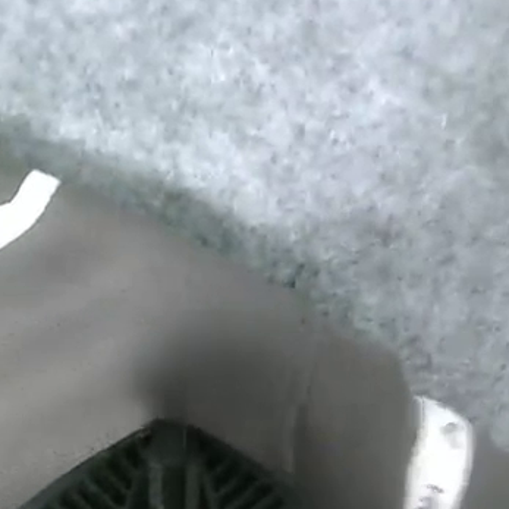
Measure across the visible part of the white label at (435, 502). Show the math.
Real size: about 1.2 cm
Opposite edges: (403, 498), (459, 505)
Size in pixels = sqrt((459 - 403)^2 + (505 - 498)^2) = 56 px
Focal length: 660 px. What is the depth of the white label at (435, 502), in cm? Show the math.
Depth = focal length * real size / size in pixels = 660 * 1.2 / 56 = 14.1 cm
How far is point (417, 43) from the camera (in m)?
0.117
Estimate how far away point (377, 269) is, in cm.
12.9
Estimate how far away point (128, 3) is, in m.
0.113
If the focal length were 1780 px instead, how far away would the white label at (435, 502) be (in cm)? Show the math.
Depth = focal length * real size / size in pixels = 1780 * 1.2 / 56 = 38.1 cm
